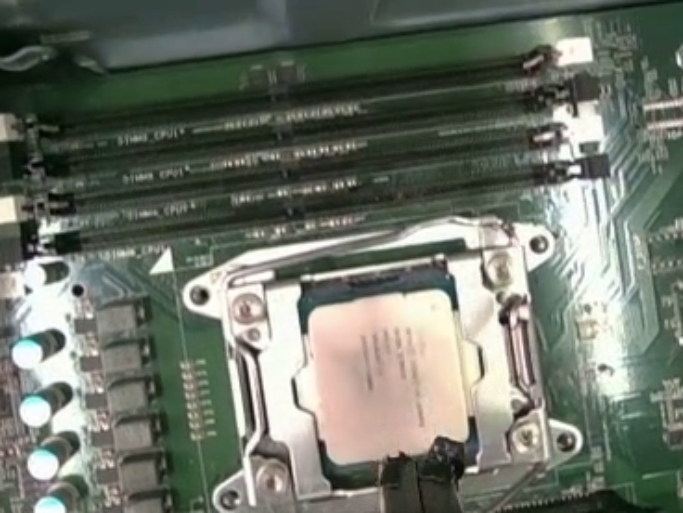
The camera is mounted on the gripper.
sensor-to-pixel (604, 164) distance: 193 mm
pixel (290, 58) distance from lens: 204 mm
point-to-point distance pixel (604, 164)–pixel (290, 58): 91 mm
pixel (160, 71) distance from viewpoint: 203 mm
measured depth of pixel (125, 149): 201 mm
